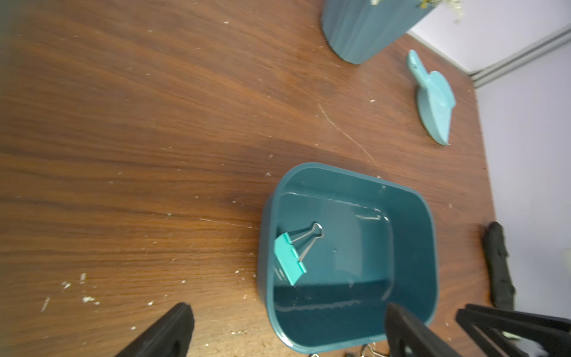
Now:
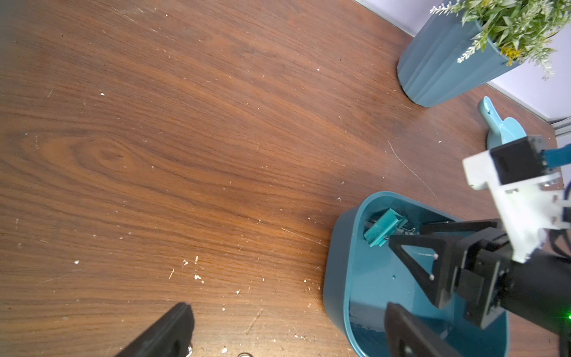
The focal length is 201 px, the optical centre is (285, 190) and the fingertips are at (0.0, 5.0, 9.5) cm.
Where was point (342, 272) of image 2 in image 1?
[265, 259]
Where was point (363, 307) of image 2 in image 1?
[299, 289]
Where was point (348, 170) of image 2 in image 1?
[276, 140]
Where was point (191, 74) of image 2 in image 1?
[32, 29]
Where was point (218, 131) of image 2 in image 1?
[90, 108]
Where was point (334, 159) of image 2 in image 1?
[258, 130]
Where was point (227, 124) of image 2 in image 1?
[103, 98]
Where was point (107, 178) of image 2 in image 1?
out of view
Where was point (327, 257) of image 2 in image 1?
[258, 241]
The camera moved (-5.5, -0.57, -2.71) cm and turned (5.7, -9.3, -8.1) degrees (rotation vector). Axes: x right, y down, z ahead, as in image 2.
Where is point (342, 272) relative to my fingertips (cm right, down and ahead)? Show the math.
In image 1: (265, 259)
Lens distortion: small
Corrected for the turn = (265, 259) rotated by (-5.7, 9.3, 8.1) degrees = (286, 280)
Disparity in x = 286 - 342 = -56 px
Pixels from centre = 286 - 285 = 1 px
Depth = (focal length * move right - pixels from centre * move ahead) / disparity = (201 * (-5.5) - 1 * (-2.71)) / (-56) = (-1105.5 - (-2.71)) / (-56) = -1102.79 / (-56) = 19.7 cm
Right of the camera: about 5.6 cm
Down from the camera: about 7.6 cm
Offset = (right, down, depth) - fingertips = (5.6, 7.6, 19.7) - (0.0, 5.0, 9.5) = (5.6, 2.6, 10.2) cm
Would closing now pinch that exact spot? no
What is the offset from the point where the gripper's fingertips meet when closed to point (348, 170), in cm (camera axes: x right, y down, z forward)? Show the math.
In image 1: (276, 140)
Lens distortion: small
Corrected for the turn = (276, 140) rotated by (-5.7, 9.3, 8.1) degrees = (314, 162)
Disparity in x = 314 - 348 = -34 px
Pixels from centre = 314 - 285 = 29 px
Depth = (focal length * move right - pixels from centre * move ahead) / disparity = (201 * (-5.5) - 29 * (-2.71)) / (-34) = (-1105.5 - (-78.59)) / (-34) = -1026.91 / (-34) = 30.2 cm
Right of the camera: about 9.6 cm
Down from the camera: about -2.8 cm
Offset = (right, down, depth) - fingertips = (9.6, -2.8, 30.2) - (0.0, 5.0, 9.5) = (9.6, -7.8, 20.7) cm
Would closing now pinch that exact spot? no
